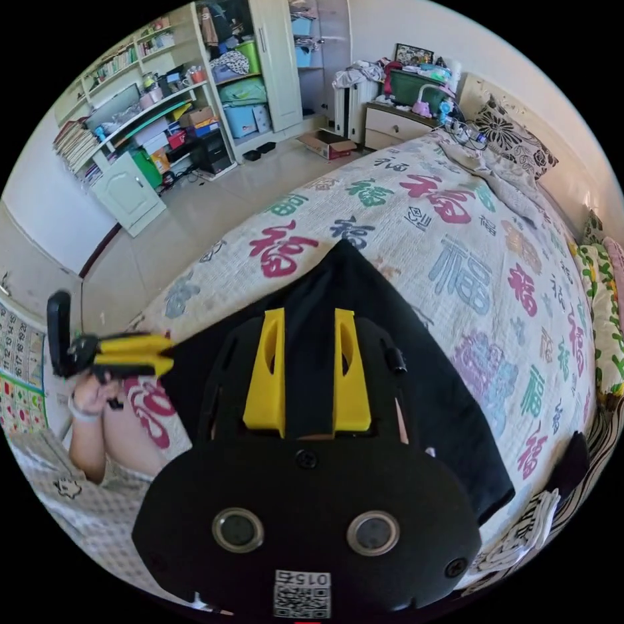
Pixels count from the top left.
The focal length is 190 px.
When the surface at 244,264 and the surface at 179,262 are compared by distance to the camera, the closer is the surface at 244,264.
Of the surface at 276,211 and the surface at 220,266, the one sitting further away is the surface at 276,211.
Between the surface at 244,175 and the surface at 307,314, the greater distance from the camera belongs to the surface at 244,175.
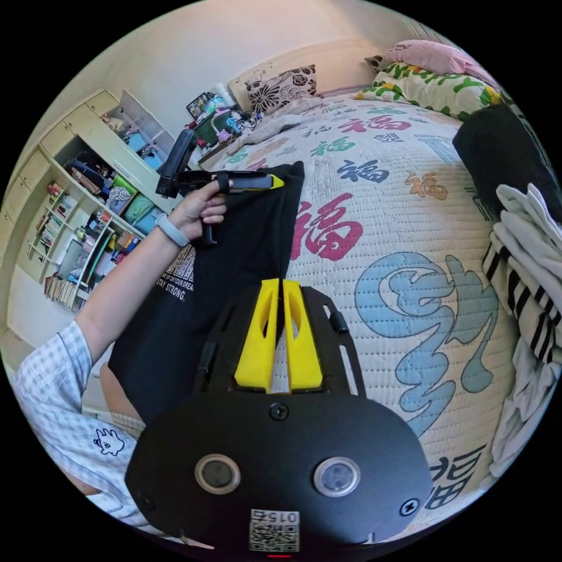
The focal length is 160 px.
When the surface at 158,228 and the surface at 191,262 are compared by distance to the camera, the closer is the surface at 158,228.
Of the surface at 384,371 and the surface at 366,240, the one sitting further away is the surface at 366,240.
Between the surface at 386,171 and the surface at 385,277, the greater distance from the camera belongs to the surface at 386,171.
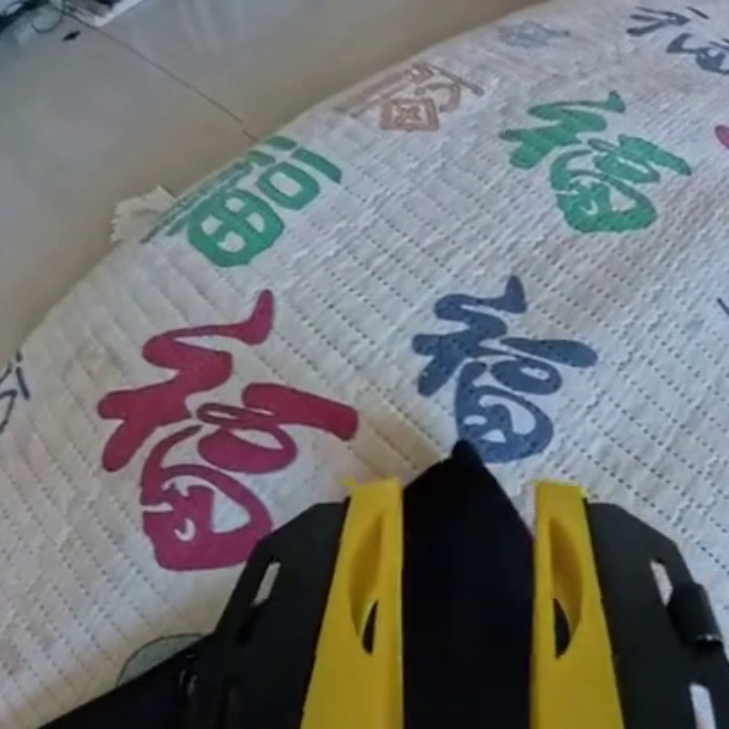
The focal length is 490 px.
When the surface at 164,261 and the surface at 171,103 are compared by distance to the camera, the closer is the surface at 164,261.
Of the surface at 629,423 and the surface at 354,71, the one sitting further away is the surface at 354,71.
